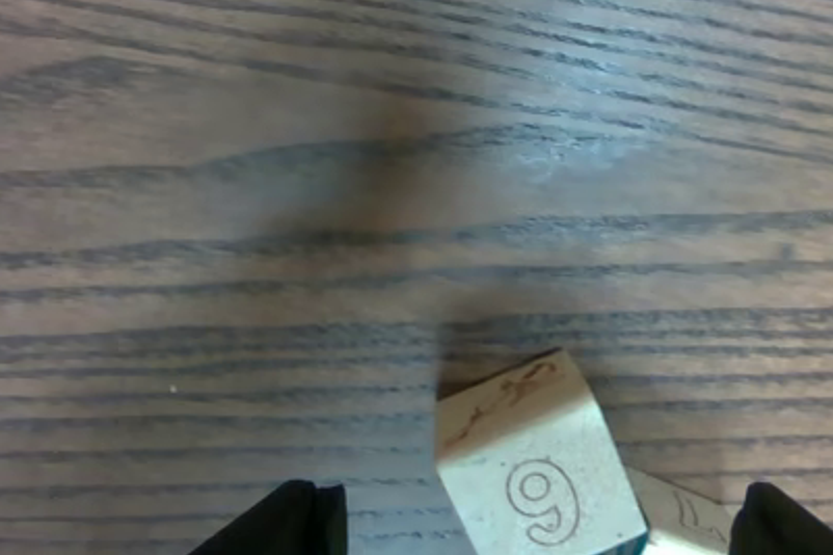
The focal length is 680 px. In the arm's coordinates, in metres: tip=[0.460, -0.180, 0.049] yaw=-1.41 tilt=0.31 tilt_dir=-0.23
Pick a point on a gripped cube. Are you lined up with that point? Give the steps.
Gripped cube: at (528, 466)
Spot straight below the gripper: (494, 456)
Error right in the image ≈ 0.006 m
Error up in the image ≈ -0.002 m
Image right, in the arm's axes = (cos(yaw), sin(yaw)) = (cos(-1.41), sin(-1.41)) = (0.160, -0.987)
Image up, in the arm's axes = (-sin(yaw), cos(yaw)) = (0.987, 0.160)
Move = error right * image right + error up * image up = 0.006 * (0.160, -0.987) + (-0.002) * (0.987, 0.160) = (-0.001, -0.006) m
Goal = tip + move = (0.460, -0.180) + (-0.001, -0.006) = (0.459, -0.186) m
Length of the move = sqrt((-0.001)^2 + (-0.006)^2) = 0.006 m
Lined up (within 0.02 m)? 0.006 < 0.02, so yes
